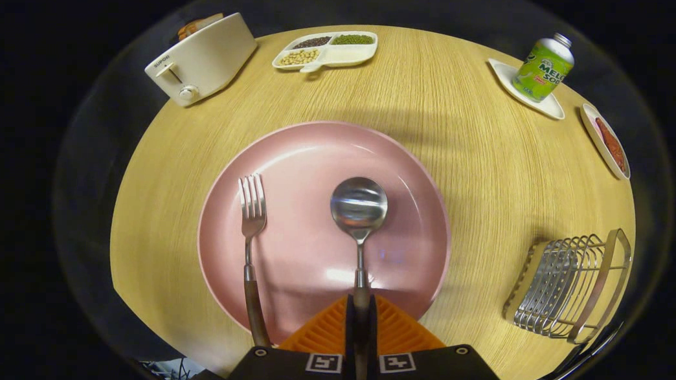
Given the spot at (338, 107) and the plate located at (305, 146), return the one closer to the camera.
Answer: plate located at (305, 146)
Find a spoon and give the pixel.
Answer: (359, 208)
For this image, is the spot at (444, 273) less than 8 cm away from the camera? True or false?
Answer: False.
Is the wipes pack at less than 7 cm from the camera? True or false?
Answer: Not visible.
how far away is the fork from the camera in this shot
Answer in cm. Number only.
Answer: 17.5
